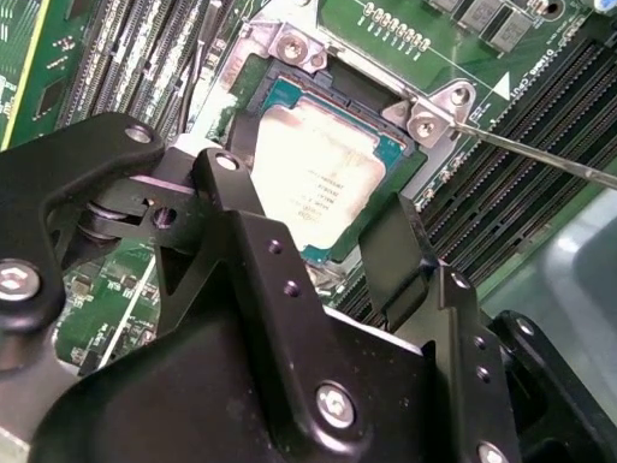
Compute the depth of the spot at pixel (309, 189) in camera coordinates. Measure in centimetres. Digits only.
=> 15.3
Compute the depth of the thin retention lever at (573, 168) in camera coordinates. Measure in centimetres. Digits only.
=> 10.4
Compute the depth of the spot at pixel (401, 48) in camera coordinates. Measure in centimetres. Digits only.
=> 13.7
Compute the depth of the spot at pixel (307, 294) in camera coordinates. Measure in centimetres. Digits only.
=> 7.9
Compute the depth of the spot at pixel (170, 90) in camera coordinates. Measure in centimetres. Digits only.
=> 14.2
